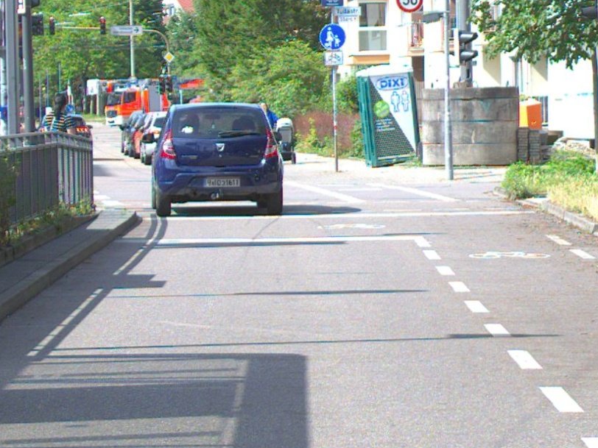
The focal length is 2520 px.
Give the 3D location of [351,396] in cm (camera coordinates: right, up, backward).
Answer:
(28, -90, -1320)

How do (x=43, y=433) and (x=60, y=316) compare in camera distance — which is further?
(x=60, y=316)

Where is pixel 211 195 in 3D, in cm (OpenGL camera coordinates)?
(-114, 38, -3301)

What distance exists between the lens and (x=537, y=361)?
49.3 feet

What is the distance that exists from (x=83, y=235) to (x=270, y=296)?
7.02m

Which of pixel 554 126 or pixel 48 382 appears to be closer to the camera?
pixel 48 382

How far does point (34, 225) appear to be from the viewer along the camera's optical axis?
2273 cm

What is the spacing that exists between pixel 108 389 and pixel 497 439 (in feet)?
8.83

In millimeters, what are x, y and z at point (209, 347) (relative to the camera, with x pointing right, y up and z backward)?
(-559, -767, -15835)

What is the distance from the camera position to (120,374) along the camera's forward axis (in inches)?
563

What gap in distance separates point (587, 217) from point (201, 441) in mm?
20055

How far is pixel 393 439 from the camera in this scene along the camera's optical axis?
37.6ft

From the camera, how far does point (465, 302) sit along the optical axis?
1943 cm

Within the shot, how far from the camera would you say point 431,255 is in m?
25.1

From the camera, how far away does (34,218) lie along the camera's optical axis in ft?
76.9

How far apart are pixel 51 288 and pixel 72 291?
0.88 metres

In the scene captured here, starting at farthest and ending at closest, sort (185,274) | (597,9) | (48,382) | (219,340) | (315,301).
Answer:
(597,9) > (185,274) > (315,301) > (219,340) > (48,382)

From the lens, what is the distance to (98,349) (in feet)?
51.8

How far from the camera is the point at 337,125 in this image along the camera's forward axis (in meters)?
77.8

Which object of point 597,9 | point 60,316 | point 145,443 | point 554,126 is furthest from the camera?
point 554,126

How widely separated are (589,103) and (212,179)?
109 ft

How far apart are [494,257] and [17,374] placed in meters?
10.9
